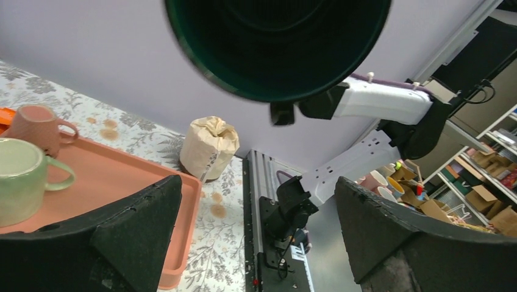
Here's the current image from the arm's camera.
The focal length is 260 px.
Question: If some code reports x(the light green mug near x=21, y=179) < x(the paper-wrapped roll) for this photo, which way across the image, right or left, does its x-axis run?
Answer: Right

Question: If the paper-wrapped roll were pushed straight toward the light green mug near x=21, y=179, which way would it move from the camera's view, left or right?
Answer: Left

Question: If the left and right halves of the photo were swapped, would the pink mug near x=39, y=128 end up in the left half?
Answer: No

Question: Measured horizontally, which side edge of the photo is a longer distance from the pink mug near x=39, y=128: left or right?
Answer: Right

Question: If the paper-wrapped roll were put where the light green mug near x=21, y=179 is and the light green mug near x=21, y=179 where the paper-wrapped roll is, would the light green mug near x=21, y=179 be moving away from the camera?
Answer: Yes

